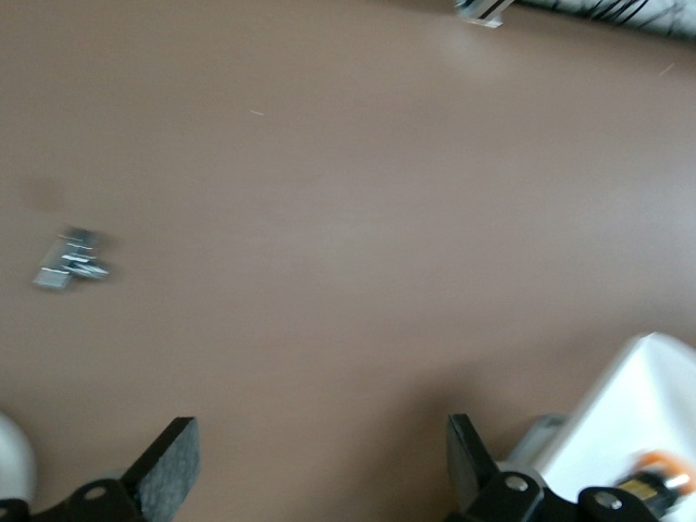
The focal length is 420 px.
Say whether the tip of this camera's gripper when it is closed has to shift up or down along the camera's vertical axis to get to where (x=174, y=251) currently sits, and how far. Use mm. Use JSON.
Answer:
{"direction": "up", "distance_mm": 76}

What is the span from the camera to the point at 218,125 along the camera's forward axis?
44.2cm

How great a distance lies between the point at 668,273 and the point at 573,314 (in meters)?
0.252

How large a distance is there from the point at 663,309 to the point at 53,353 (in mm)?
877

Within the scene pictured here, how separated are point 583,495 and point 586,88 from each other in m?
0.738

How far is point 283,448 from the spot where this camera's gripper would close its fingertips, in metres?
0.321

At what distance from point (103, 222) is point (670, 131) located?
0.909 meters

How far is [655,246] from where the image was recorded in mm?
721

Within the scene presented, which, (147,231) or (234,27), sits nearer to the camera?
(147,231)

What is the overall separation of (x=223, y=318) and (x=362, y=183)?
222 millimetres

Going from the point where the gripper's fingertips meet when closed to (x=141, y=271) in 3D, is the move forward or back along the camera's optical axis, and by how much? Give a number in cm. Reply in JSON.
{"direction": "forward", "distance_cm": 24.1}

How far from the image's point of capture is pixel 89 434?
38.0 cm

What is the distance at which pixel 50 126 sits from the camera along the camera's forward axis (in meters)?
0.382

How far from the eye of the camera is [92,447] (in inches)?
15.00

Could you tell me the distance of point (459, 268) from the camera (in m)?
0.554

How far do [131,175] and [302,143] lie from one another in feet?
0.596

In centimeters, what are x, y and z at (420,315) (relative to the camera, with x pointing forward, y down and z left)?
(52.6, 6.3, -8.6)

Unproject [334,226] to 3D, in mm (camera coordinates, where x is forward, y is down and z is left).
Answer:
(488, -45, 20)

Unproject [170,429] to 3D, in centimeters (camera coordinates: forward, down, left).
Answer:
(13.8, 5.4, 6.0)

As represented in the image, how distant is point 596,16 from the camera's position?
67.1 cm

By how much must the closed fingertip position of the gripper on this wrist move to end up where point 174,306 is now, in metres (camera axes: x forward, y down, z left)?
(0.251, -0.022, 0.164)

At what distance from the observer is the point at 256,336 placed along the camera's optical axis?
0.445 meters

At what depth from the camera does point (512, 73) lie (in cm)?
61.0

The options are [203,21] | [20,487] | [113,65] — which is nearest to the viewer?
[20,487]

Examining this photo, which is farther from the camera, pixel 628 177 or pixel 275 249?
pixel 628 177

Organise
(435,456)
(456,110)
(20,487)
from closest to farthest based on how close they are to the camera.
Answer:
(20,487) → (435,456) → (456,110)

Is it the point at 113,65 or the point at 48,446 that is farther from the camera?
the point at 113,65
